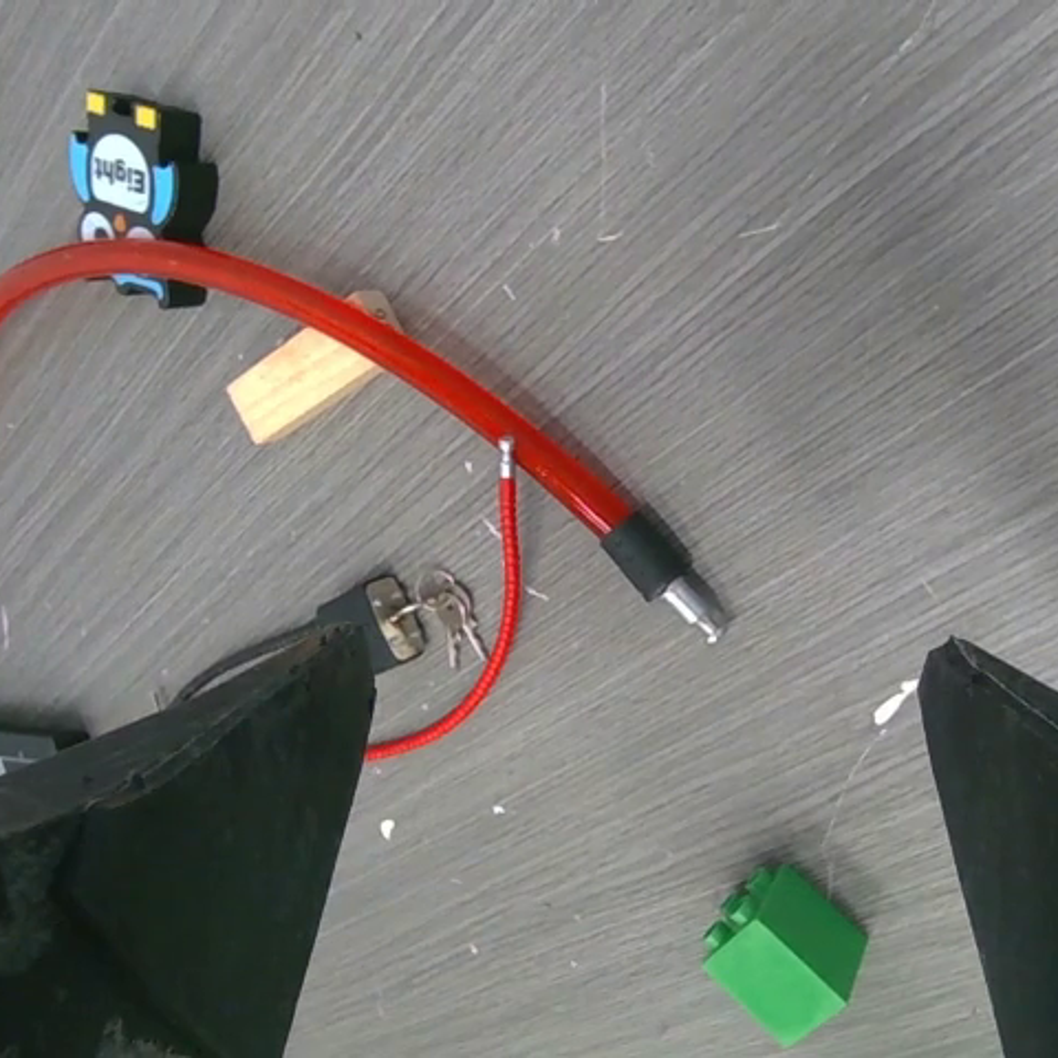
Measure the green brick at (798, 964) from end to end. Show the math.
Real size ≈ 4.7 cm
Edge pixels: (731, 898), (842, 1008)
Apparent size = √((842 - 731)² + (1008 - 898)²) = 156 px
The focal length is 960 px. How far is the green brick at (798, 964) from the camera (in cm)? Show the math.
Depth = focal length × real size / apparent size = 960 × 4.7 / 156 = 28.9 cm
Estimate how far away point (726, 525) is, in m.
0.302
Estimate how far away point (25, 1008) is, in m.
0.068
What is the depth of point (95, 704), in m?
0.465
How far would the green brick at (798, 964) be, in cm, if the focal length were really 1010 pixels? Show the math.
Depth = focal length × real size / apparent size = 1010 × 4.7 / 156 = 30.4 cm
